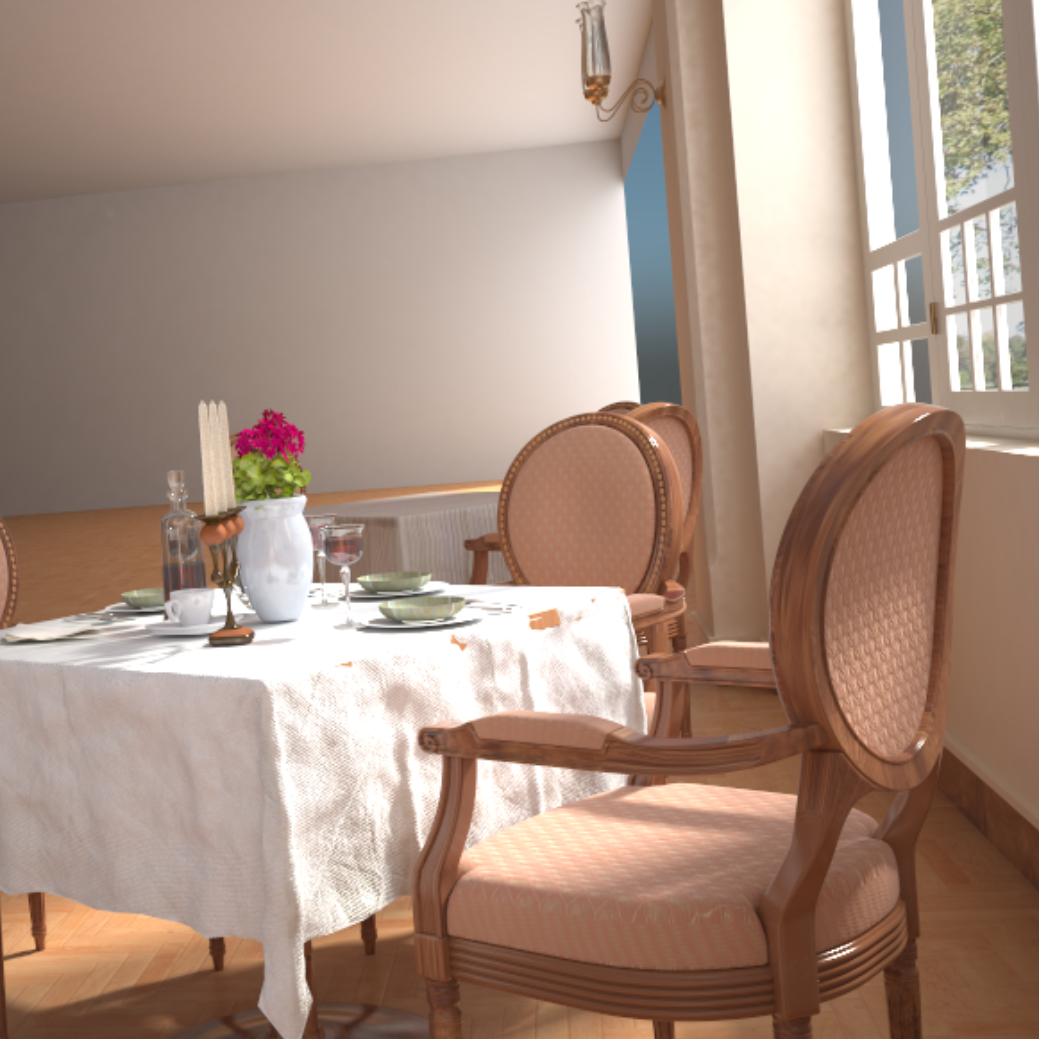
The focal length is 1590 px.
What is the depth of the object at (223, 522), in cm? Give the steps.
Opposite edges: (213, 401), (232, 645)
Actual span: about 32.2 cm
Span in the image = sqrt((232 - 213)^2 + (645 - 401)^2) = 245 px
Distance = focal length * actual span / span in the image = 1590 * 32.2 / 245 = 209.0 cm
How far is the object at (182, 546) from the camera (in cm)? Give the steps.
Opposite edges: (170, 471), (190, 622)
Actual span: about 22.2 cm
Span in the image = sqrt((190 - 170)^2 + (622 - 471)^2) = 152 px
Distance = focal length * actual span / span in the image = 1590 * 22.2 / 152 = 232.2 cm
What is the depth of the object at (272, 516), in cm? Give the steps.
Opposite edges: (266, 410), (280, 622)
Actual span: about 30.3 cm
Span in the image = sqrt((280 - 266)^2 + (622 - 410)^2) = 212 px
Distance = focal length * actual span / span in the image = 1590 * 30.3 / 212 = 227.2 cm
